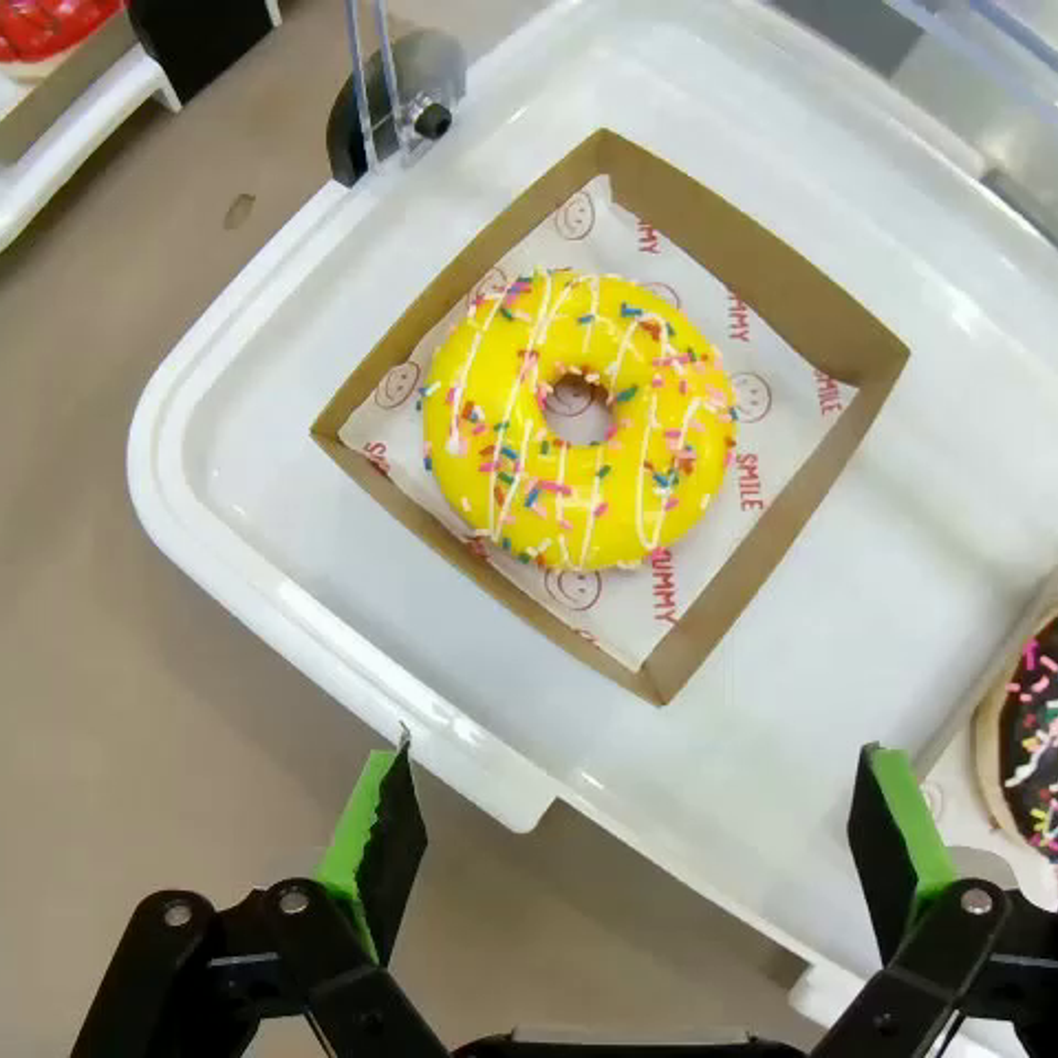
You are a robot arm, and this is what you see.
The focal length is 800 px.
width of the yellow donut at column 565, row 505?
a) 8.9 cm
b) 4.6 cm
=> a
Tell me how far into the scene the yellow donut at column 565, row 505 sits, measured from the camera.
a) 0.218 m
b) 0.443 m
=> a
